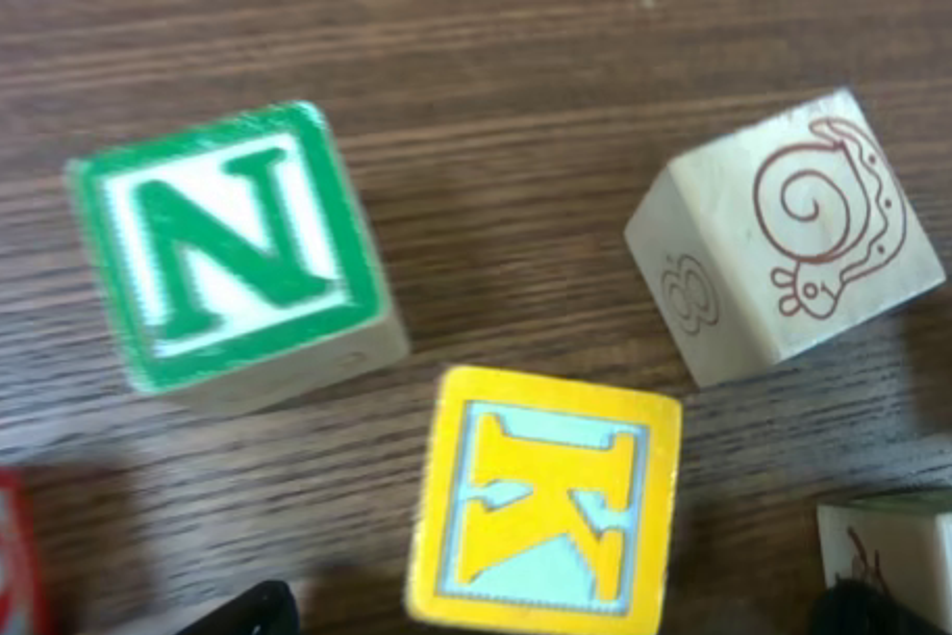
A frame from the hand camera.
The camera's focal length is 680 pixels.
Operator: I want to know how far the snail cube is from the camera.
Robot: 3.5 inches
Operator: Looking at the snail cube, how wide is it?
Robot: 1.5 inches
